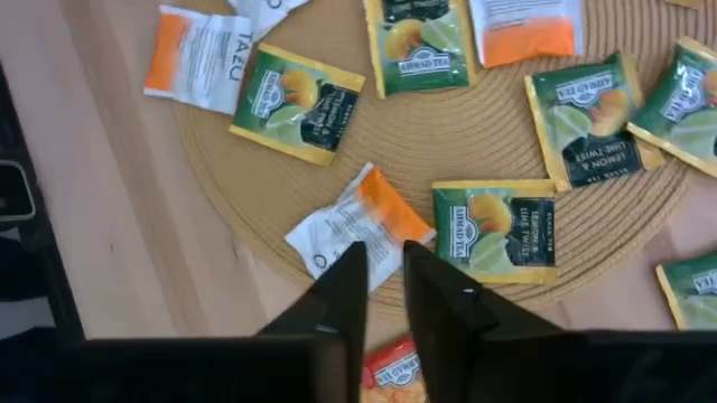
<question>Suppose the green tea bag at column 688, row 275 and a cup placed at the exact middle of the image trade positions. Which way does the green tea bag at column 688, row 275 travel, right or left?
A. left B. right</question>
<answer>A</answer>
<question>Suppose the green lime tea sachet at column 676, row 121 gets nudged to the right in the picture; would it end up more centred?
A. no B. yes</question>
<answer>A</answer>
